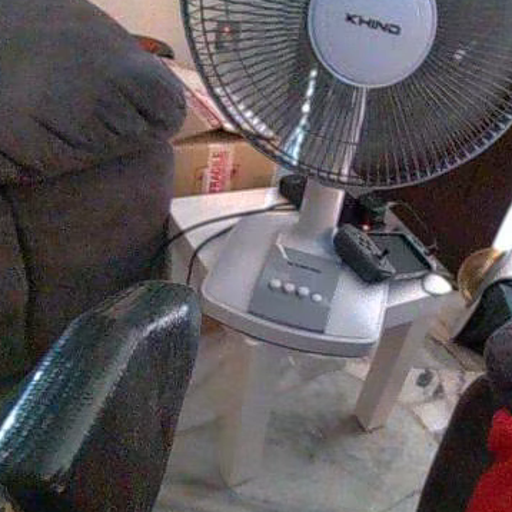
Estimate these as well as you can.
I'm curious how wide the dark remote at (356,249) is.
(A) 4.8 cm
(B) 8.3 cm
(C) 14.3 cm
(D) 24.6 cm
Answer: (A) 4.8 cm
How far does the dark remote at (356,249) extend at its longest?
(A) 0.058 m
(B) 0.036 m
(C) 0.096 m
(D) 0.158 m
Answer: (C) 0.096 m
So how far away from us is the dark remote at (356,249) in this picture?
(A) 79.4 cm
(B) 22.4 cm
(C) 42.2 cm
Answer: (A) 79.4 cm
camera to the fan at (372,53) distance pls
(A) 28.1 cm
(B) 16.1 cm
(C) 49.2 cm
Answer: (C) 49.2 cm
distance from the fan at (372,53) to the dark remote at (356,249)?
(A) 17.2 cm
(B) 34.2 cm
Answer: (B) 34.2 cm
